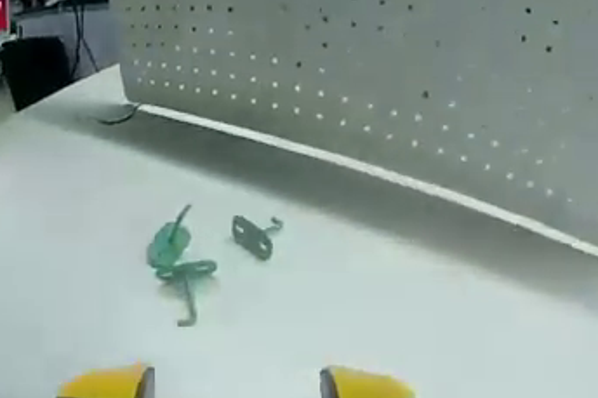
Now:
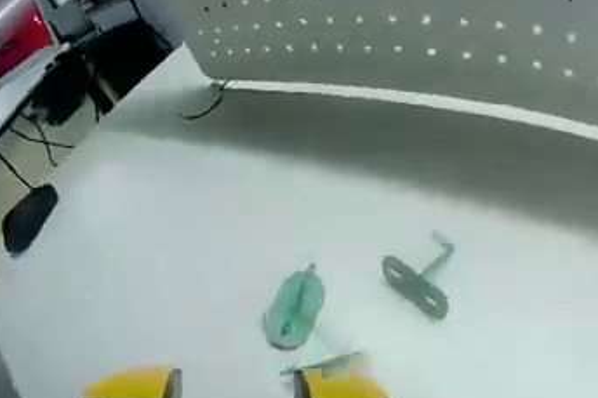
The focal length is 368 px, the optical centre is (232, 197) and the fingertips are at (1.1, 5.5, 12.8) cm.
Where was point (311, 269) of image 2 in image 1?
[180, 220]
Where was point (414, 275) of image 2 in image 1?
[254, 229]
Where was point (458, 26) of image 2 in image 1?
[341, 102]
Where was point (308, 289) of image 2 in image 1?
[178, 232]
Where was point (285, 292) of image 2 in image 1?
[162, 233]
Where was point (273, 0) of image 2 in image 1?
[199, 52]
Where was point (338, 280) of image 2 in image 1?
[200, 230]
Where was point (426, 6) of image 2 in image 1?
[327, 84]
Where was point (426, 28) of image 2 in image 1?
[320, 99]
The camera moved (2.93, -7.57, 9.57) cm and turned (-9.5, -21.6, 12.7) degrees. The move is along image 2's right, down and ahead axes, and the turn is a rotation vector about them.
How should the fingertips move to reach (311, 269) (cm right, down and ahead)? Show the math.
In image 1: (180, 220)
Lens distortion: small
Corrected for the turn = (180, 220) rotated by (9.5, 21.6, -12.7) degrees = (320, 154)
Disparity in y = 154 - 269 = -115 px
Pixels from centre = 154 - 197 = -43 px
Depth = (focal length × move down - pixels from centre × move ahead) / disparity = (368 × (-7.57) - (-43) × 9.57) / (-115) = (-2785.76 - (-411.51)) / (-115) = -2374.25 / (-115) = 20.6 cm
Right of the camera ≈ 4.6 cm
Down from the camera ≈ 4.2 cm
From the fingertips = (right, down, depth) - fingertips = (4.6, 4.2, 20.6) - (1.1, 5.5, 12.8) = (3.5, -1.3, 7.8) cm
Would closing now pinch that exact spot? no
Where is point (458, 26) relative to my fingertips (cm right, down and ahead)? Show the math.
In image 1: (341, 102)
Lens distortion: too large to triangulate
Depth by eye ≈ 18.9 cm
Right of the camera ≈ 14.8 cm
Down from the camera ≈ -11.2 cm
From the fingertips = (right, down, depth) - fingertips = (14.8, -11.2, 18.9) - (1.1, 5.5, 12.8) = (13.7, -16.7, 6.1) cm
Would closing now pinch that exact spot? no
